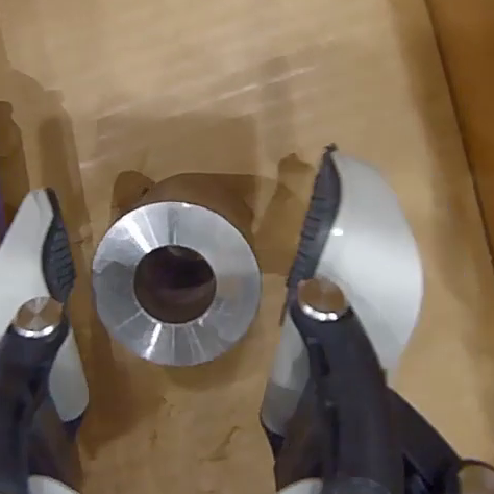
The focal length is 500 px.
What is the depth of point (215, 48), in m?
0.147
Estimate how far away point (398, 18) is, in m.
0.142
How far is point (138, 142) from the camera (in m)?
0.154
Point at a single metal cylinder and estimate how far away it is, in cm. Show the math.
Location: (177, 328)
Opposite edges: (92, 283), (262, 283)
Size in the image = 262 - 92 = 170 px
Physical size ≈ 3.7 cm
Depth = focal length × physical size / size in the image = 500 × 3.7 / 170 = 10.9 cm
